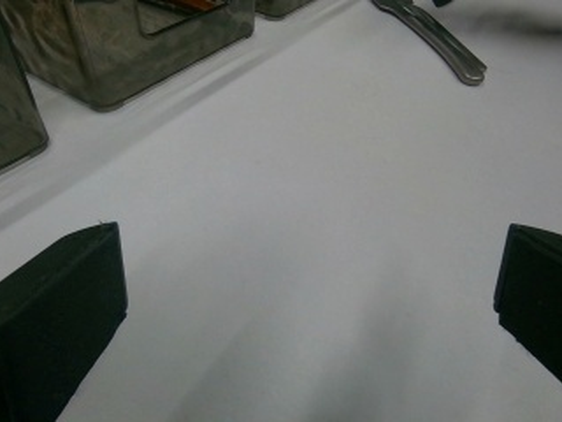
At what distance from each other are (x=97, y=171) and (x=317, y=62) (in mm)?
173

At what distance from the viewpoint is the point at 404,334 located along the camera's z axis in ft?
0.468

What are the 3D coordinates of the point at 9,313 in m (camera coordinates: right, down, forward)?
(-0.040, 0.015, 0.055)

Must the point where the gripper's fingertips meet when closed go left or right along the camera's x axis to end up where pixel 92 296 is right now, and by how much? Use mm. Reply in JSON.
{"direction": "left", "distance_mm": 46}

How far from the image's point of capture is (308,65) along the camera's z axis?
271 millimetres

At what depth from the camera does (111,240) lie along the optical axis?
80 millimetres

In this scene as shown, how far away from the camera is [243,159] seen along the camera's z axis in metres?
0.199

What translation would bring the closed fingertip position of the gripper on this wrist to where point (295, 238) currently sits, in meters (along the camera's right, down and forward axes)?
(-0.002, 0.006, 0.055)

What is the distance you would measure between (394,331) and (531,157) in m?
0.154

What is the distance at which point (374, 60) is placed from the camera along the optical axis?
0.940 feet

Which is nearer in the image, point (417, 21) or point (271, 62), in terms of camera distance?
point (271, 62)

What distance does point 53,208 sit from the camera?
16.5cm

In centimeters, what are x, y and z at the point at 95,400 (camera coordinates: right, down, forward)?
(-5.8, 5.9, 11.7)

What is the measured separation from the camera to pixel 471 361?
13.9 cm

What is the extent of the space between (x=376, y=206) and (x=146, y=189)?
0.110m

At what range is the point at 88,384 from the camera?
12.0 cm

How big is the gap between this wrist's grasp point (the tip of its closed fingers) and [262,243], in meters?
0.055

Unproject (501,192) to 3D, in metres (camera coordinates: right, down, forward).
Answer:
(0.116, -0.010, 0.202)

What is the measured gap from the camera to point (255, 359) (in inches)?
5.16

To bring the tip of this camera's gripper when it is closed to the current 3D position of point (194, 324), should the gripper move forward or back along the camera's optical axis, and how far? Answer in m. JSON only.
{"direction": "forward", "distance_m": 0.024}

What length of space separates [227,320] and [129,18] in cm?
16.4

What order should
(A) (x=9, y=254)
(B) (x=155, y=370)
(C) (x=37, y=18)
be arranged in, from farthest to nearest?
1. (C) (x=37, y=18)
2. (A) (x=9, y=254)
3. (B) (x=155, y=370)

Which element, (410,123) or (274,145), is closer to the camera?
(274,145)

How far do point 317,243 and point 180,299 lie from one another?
62 millimetres

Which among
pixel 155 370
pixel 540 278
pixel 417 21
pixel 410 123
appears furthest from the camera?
pixel 417 21

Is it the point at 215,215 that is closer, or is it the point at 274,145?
the point at 215,215
